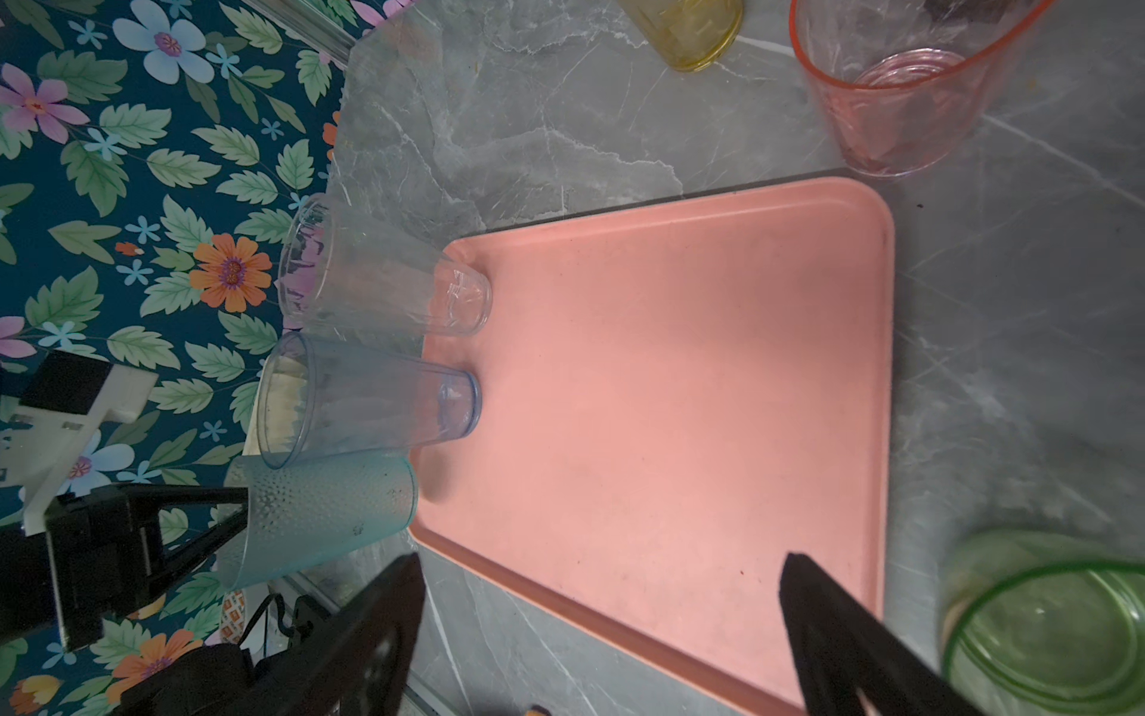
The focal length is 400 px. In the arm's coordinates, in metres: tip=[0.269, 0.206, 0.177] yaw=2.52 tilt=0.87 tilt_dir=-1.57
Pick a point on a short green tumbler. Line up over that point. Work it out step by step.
Short green tumbler: at (1046, 626)
Going straight down, the gripper lands at: (757, 498)
Offset right in the picture: about 0.109 m
Offset up in the picture: about -0.039 m
Picture right, in the arm's axes = (cos(yaw), sin(yaw)) = (cos(2.52), sin(2.52)) = (-0.813, 0.582)
Picture up, in the arm's axes = (-sin(yaw), cos(yaw)) = (-0.582, -0.813)
Move = offset right * picture right + offset up * picture up = 0.109 * (-0.813, 0.582) + (-0.039) * (-0.582, -0.813) = (-0.066, 0.095) m
Target = tip + move = (0.269, 0.206) + (-0.066, 0.095) = (0.203, 0.301) m
Distance to move = sqrt((-0.066)^2 + 0.095^2) = 0.116 m
Lined up to begin with (within 0.02 m)? 0.116 >= 0.02, so no
